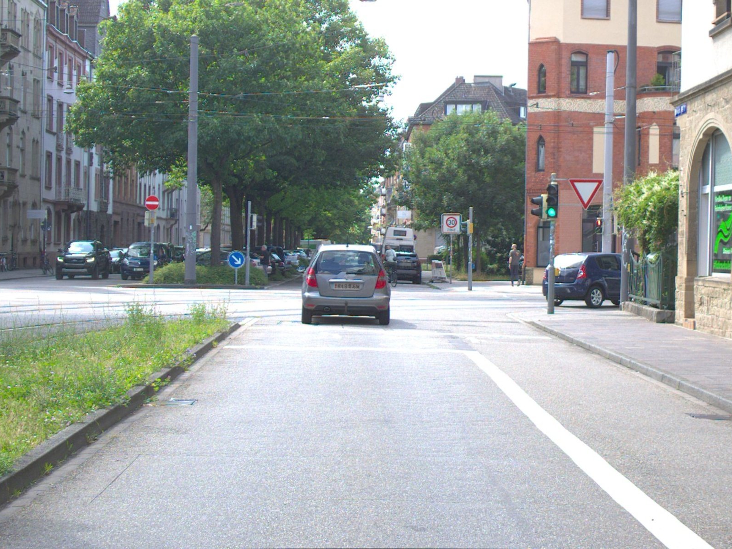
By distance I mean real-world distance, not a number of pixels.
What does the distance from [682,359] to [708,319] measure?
305 inches

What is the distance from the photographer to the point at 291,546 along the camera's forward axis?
814 centimetres

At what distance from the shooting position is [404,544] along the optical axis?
8180mm

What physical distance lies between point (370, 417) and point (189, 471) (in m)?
3.66

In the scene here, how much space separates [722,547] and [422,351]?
14622 millimetres

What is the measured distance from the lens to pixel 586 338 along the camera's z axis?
27.4m

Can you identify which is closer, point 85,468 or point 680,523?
point 680,523

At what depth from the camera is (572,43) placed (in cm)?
6895

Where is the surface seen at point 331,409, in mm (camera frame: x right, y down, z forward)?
(-330, 1279, 14938)

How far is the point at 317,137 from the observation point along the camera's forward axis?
72.4 metres

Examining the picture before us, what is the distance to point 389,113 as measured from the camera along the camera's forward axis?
78.8m

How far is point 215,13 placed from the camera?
62.8 meters

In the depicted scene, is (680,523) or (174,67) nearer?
(680,523)

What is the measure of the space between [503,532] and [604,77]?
62.1 m

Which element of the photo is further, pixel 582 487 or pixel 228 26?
pixel 228 26

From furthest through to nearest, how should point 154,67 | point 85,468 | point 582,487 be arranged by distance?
point 154,67 > point 85,468 > point 582,487

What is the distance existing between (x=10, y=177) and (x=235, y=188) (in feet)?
56.2

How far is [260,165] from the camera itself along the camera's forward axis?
74.4m

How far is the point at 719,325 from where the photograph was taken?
28504 mm

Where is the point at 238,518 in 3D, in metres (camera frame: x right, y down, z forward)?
(-0.72, 1.38, 8.92)

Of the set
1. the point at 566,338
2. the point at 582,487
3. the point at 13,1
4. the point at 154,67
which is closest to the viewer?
the point at 582,487

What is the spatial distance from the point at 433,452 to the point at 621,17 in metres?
59.6

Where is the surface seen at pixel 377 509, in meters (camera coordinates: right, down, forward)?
(0.07, 1.38, 9.26)
